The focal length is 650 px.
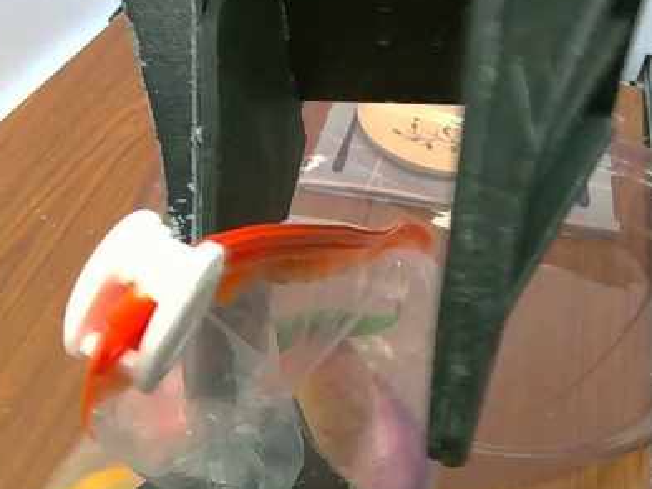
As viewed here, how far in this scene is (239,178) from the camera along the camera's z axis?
0.108m

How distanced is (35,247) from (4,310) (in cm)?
7.8

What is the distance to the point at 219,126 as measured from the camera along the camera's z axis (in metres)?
0.097

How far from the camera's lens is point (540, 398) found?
481 millimetres

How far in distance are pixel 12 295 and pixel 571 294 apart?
48.4 centimetres

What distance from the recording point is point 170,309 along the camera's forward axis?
0.092 metres

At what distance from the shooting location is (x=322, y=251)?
0.434 feet

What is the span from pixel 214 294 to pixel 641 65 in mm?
902

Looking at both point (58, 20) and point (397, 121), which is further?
point (58, 20)

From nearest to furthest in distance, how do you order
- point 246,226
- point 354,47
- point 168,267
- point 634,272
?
point 168,267
point 246,226
point 354,47
point 634,272

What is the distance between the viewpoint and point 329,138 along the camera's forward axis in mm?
710

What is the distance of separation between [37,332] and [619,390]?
18.08 inches

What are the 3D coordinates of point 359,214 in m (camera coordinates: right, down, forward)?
(0.031, -0.028, 0.631)

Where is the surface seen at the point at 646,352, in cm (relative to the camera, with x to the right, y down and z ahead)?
(24.2, 8.2, 48.9)

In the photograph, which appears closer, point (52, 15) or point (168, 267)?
point (168, 267)

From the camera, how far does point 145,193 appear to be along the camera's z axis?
65.1cm

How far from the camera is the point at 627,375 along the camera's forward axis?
1.583 ft

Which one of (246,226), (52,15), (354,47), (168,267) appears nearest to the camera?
(168,267)

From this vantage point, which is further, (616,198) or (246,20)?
(616,198)

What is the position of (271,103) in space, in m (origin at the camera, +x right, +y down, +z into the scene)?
(-0.010, -0.026, 0.125)

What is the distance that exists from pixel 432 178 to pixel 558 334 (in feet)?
0.689

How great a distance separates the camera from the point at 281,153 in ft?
0.445
